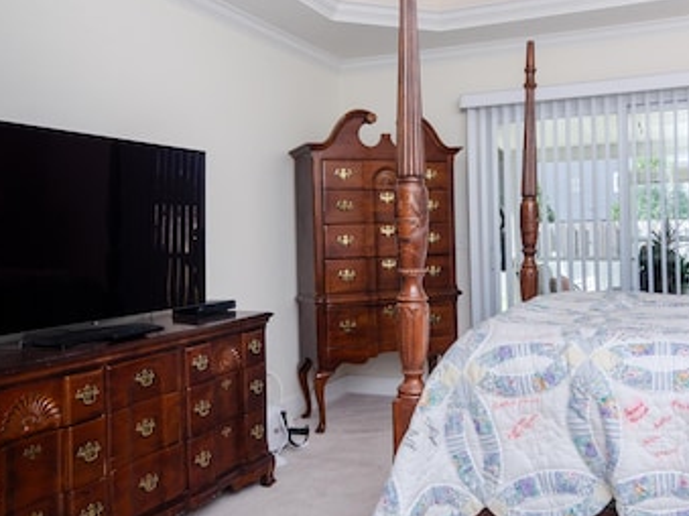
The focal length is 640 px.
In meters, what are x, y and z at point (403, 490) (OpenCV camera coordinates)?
(0.16, 0.60, 1.72)

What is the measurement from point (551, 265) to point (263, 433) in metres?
2.24

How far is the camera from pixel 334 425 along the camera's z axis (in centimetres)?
408

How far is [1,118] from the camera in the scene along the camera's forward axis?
8.32 ft

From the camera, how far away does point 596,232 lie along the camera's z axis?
412 cm

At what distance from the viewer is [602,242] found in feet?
13.5

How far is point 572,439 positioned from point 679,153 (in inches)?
116

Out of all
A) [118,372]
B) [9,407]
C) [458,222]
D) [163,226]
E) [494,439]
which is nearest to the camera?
[494,439]

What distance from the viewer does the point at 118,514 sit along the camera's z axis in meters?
2.44

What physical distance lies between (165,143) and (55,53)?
675 millimetres

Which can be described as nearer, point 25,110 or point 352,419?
point 25,110

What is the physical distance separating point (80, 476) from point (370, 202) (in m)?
2.34

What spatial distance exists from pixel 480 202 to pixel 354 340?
1.35 meters

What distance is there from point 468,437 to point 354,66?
3612mm

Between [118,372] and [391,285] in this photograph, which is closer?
[118,372]

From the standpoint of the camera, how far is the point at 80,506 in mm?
2300

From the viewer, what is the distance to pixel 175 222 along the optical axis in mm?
2987

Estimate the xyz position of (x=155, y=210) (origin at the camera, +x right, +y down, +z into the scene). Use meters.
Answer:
(-0.80, -0.21, 2.87)

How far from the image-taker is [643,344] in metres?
1.63

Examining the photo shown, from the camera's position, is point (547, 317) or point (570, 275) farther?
point (570, 275)

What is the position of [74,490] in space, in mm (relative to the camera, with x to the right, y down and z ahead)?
(-875, 758, 2276)

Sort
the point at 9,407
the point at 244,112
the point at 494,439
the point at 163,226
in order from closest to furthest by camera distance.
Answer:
the point at 494,439
the point at 9,407
the point at 163,226
the point at 244,112

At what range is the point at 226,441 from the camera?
295cm
